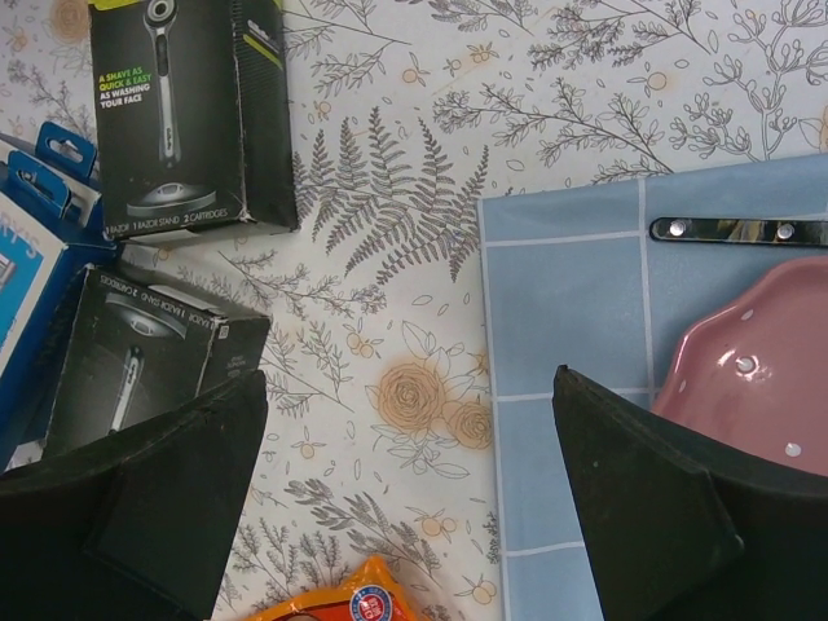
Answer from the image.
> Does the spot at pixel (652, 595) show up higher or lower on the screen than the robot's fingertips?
Lower
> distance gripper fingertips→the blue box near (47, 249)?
~9.9 inches
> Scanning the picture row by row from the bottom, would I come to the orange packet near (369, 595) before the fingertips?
Yes
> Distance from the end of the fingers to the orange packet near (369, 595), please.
~7.8 inches
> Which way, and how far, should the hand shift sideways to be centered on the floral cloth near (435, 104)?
Right: 0.5 inches
